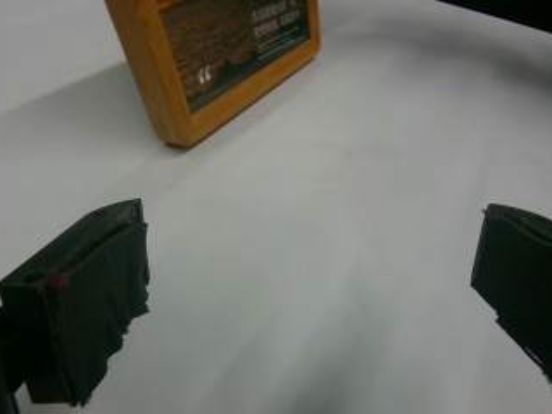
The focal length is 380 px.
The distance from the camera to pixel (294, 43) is 0.27 meters.
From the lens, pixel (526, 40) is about 0.41 meters away.
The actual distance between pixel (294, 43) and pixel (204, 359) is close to 0.23 meters.
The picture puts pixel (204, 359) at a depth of 0.13 meters.
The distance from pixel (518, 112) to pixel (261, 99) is 0.20 meters.
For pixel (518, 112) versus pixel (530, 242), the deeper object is pixel (518, 112).
